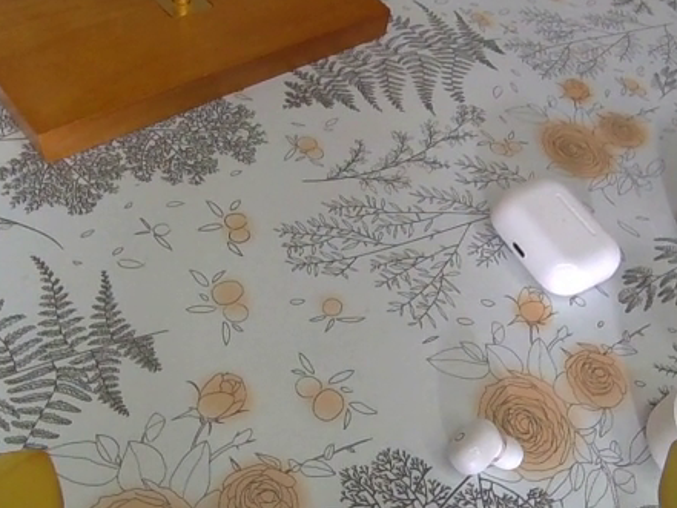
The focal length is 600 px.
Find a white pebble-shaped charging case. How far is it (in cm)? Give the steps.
Pixel: (565, 249)
Endpoints: (512, 189), (596, 283)
Apparent size = √((596 − 512)² + (283 − 189)²) = 126 px
Physical size ≈ 5.6 cm
Distance from the camera = focal length × physical size / apparent size = 600 × 5.6 / 126 = 26.7 cm
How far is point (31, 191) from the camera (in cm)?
25.6
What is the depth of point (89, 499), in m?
0.190
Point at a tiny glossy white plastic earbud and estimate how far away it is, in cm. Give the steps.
Pixel: (476, 448)
Endpoints: (449, 451), (516, 441)
Apparent size = √((516 − 449)² + (451 − 441)²) = 68 px
Physical size ≈ 2.6 cm
Distance from the camera = focal length × physical size / apparent size = 600 × 2.6 / 68 = 22.9 cm
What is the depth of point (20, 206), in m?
0.250
